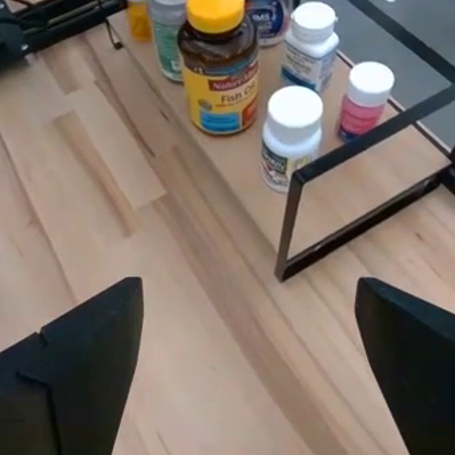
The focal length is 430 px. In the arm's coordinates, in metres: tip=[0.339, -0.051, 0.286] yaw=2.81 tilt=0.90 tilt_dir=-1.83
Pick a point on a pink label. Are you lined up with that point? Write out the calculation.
Pink label: at (359, 117)
Going straight down, the gripper lands at: (259, 421)
Offset right in the image ≈ 0.105 m
Offset up in the image ≈ 0.244 m
Image right, in the arm's axes = (cos(yaw), sin(yaw)) = (cos(2.81), sin(2.81)) = (-0.946, 0.326)
Image up, in the arm's axes = (-sin(yaw), cos(yaw)) = (-0.326, -0.946)
Move = offset right × image right + offset up × image up = 0.105 × (-0.946, 0.326) + 0.244 × (-0.326, -0.946) = (-0.179, -0.197) m
New position = tip + move = (0.339, -0.051) + (-0.179, -0.197) = (0.160, -0.248) m
Distance to move = √((-0.179)² + (-0.197)²) = 0.266 m
Lined up (within 0.02 m)? 0.266 ≥ 0.02, so no
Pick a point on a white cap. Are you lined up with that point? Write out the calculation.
White cap: at (371, 76)
Going straight down, the gripper lands at: (259, 421)
Offset right in the image ≈ 0.113 m
Offset up in the image ≈ 0.260 m
Image right, in the arm's axes = (cos(yaw), sin(yaw)) = (cos(2.81), sin(2.81)) = (-0.946, 0.326)
Image up, in the arm's axes = (-sin(yaw), cos(yaw)) = (-0.326, -0.946)
Move = offset right × image right + offset up × image up = 0.113 × (-0.946, 0.326) + 0.260 × (-0.326, -0.946) = (-0.192, -0.209) m
New position = tip + move = (0.339, -0.051) + (-0.192, -0.209) = (0.147, -0.260) m
Distance to move = √((-0.192)² + (-0.209)²) = 0.284 m
Lined up (within 0.02 m)? 0.284 ≥ 0.02, so no
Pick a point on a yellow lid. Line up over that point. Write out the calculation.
Yellow lid: at (214, 1)
Going straight down, the gripper lands at: (259, 421)
Offset right in the image ≈ -0.019 m
Offset up in the image ≈ 0.291 m
Image right, in the arm's axes = (cos(yaw), sin(yaw)) = (cos(2.81), sin(2.81)) = (-0.946, 0.326)
Image up, in the arm's axes = (-sin(yaw), cos(yaw)) = (-0.326, -0.946)
Move = offset right × image right + offset up × image up = -0.019 × (-0.946, 0.326) + 0.291 × (-0.326, -0.946) = (-0.077, -0.281) m
New position = tip + move = (0.339, -0.051) + (-0.077, -0.281) = (0.262, -0.332) m
Distance to move = √((-0.077)² + (-0.281)²) = 0.291 m
Lined up before moving (within 0.02 m)? 0.291 ≥ 0.02, so no
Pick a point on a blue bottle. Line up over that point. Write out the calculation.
Blue bottle: at (274, 5)
Going straight down, the gripper lands at: (259, 421)
Offset right in the image ≈ 0.038 m
Offset up in the image ≈ 0.394 m
Image right, in the arm's axes = (cos(yaw), sin(yaw)) = (cos(2.81), sin(2.81)) = (-0.946, 0.326)
Image up, in the arm's axes = (-sin(yaw), cos(yaw)) = (-0.326, -0.946)
Move = offset right × image right + offset up × image up = 0.038 × (-0.946, 0.326) + 0.394 × (-0.326, -0.946) = (-0.164, -0.360) m
New position = tip + move = (0.339, -0.051) + (-0.164, -0.360) = (0.175, -0.411) m
Distance to move = √((-0.164)² + (-0.360)²) = 0.396 m
Lined up before moving (within 0.02 m)? 0.396 ≥ 0.02, so no
